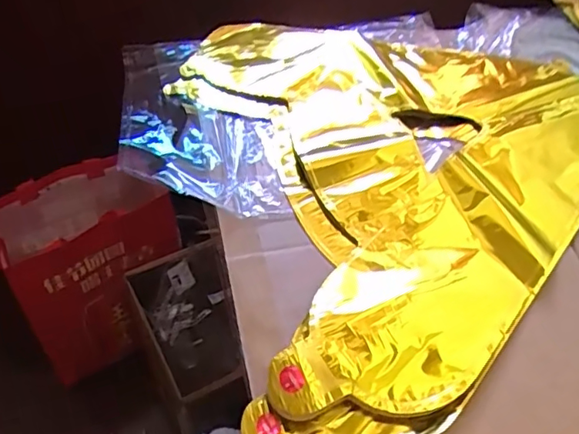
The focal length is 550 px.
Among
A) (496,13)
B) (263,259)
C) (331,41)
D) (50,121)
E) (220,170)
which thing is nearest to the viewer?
(263,259)

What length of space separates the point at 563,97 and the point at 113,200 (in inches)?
29.29

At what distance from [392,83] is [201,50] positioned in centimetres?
19.5

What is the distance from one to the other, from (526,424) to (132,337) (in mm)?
874

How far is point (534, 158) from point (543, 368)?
190mm

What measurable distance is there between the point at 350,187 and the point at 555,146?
190 mm

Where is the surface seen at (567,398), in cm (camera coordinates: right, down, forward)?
(17.0, 11.1, 35.3)

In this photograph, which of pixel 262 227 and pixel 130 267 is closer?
pixel 262 227

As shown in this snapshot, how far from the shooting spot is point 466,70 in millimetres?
572

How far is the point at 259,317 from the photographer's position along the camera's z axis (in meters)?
0.373

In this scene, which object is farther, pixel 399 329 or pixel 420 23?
pixel 420 23

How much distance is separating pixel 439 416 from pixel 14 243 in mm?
865

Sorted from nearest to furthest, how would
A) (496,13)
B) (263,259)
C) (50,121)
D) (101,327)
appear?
(263,259)
(496,13)
(50,121)
(101,327)

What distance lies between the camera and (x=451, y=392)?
343mm

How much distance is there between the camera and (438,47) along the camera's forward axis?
59.0 cm

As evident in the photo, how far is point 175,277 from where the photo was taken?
86.4cm

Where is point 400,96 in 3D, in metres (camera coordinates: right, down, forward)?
(0.101, -0.110, 0.515)

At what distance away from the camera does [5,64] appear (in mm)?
702

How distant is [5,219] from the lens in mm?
931

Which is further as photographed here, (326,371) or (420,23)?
(420,23)

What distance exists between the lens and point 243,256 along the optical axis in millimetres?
399

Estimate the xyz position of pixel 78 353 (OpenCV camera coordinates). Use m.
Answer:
(-0.413, 0.268, 1.061)

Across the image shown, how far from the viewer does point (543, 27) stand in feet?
2.045
